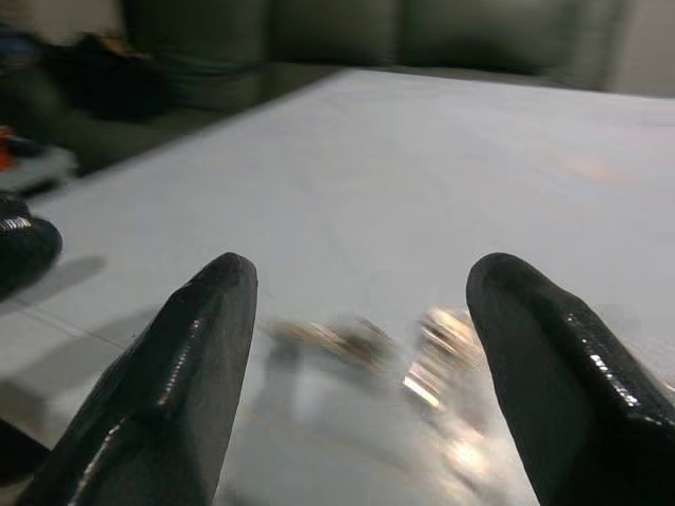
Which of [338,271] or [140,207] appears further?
[140,207]

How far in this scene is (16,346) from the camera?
19.7cm

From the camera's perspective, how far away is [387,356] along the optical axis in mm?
192

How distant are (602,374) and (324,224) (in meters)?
0.247

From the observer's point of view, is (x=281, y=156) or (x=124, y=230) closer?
(x=124, y=230)

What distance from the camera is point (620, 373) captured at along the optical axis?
0.060 metres

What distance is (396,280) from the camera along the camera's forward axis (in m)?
0.242

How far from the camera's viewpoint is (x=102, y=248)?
10.59 inches

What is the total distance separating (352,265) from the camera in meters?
0.256

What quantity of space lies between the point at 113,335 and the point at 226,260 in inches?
5.60

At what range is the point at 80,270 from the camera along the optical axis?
9.78 inches

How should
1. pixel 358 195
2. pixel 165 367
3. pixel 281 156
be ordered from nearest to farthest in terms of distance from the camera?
1. pixel 165 367
2. pixel 358 195
3. pixel 281 156

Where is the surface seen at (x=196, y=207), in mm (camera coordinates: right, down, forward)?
(-104, -32, 320)

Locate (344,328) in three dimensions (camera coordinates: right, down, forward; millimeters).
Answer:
(4, 38, 207)

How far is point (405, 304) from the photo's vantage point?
22.3cm

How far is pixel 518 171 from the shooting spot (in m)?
0.394

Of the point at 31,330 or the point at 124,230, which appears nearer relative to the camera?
the point at 31,330

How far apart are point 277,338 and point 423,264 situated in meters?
0.104

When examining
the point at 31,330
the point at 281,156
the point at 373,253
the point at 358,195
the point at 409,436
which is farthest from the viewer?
the point at 281,156

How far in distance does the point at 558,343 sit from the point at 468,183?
317 mm

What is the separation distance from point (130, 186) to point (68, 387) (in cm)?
21.2

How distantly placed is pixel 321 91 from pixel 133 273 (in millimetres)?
686

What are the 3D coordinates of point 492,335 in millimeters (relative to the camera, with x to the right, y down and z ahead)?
(34, 19, 93)
